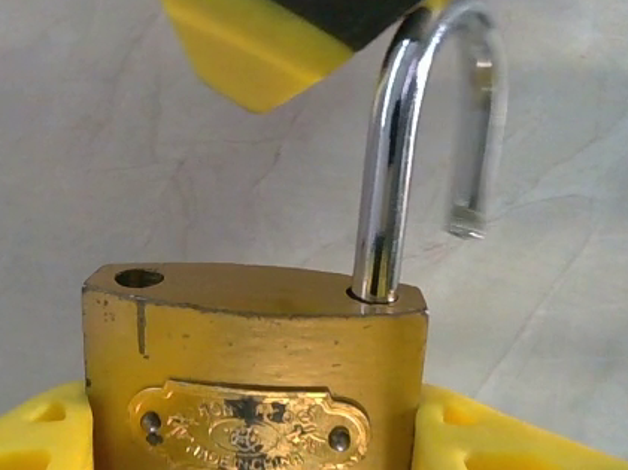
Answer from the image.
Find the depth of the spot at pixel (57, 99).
34.9 cm.

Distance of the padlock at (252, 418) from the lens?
7.5 cm.

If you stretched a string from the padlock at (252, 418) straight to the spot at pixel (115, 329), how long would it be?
2.2 cm.

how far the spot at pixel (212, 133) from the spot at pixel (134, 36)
9.6 cm.

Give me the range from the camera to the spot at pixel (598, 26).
29.9 cm.

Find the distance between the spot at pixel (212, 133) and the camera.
32.0 cm.

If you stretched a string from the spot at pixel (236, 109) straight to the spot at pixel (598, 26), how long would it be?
18.8 cm.

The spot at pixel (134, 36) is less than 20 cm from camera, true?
No.

